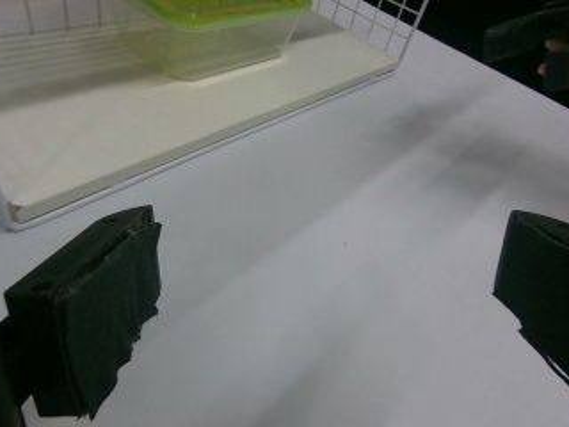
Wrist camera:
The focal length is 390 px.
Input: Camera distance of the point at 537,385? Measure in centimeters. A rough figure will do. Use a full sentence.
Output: Seen from the camera, the point at 537,385 lies at a depth of 20 cm.
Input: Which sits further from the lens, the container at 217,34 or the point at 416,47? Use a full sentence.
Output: Comparing the point at 416,47 with the container at 217,34, the object at greater depth is the point at 416,47.
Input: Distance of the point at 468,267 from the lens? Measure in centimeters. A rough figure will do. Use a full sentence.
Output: The range from the camera to the point at 468,267 is 24 cm.
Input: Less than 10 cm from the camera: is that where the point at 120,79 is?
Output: No.
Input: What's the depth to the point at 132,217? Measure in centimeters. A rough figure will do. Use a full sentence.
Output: The camera sees the point at 132,217 at a depth of 9 cm.
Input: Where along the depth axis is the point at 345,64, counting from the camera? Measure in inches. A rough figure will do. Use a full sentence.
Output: The camera sees the point at 345,64 at a depth of 15 in.
